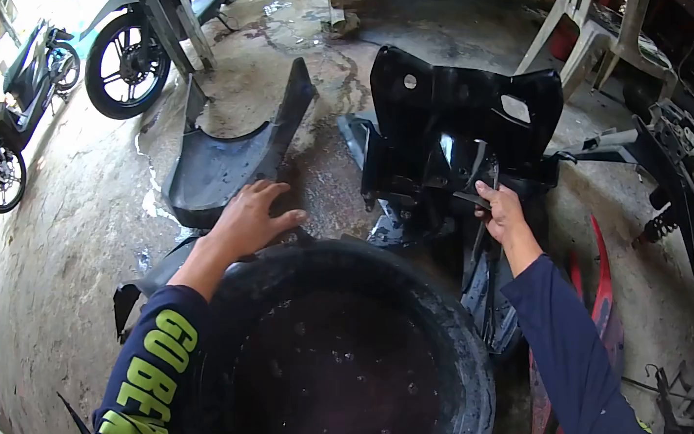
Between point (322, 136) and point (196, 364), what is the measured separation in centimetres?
68.5

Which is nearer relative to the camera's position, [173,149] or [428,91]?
[428,91]

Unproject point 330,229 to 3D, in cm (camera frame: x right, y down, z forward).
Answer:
(-4.0, 3.0, 71.6)

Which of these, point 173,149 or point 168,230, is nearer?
point 168,230

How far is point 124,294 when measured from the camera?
0.505 m

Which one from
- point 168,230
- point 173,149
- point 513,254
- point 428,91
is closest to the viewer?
point 513,254

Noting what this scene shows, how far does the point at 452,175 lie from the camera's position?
0.524m

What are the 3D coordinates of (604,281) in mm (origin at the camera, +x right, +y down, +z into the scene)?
(608, 148, 503)

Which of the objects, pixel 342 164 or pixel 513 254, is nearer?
pixel 513 254

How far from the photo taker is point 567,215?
2.206 feet

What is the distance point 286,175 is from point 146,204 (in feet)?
1.663

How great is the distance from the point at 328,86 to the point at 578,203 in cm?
88.7

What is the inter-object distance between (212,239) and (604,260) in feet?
2.700

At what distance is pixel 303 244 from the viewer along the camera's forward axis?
444 mm

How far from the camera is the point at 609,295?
48.0 cm

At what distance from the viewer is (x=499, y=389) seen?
1.618ft

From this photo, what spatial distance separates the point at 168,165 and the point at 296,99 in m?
0.493

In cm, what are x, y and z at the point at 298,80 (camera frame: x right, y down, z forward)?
(-14.5, -40.0, 81.2)

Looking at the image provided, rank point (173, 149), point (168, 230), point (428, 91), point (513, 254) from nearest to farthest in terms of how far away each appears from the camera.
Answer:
point (513, 254) → point (428, 91) → point (168, 230) → point (173, 149)

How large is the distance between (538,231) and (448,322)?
1.245ft

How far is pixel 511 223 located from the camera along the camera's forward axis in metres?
0.408

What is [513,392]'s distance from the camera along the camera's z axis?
49.4cm

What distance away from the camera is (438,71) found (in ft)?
1.593
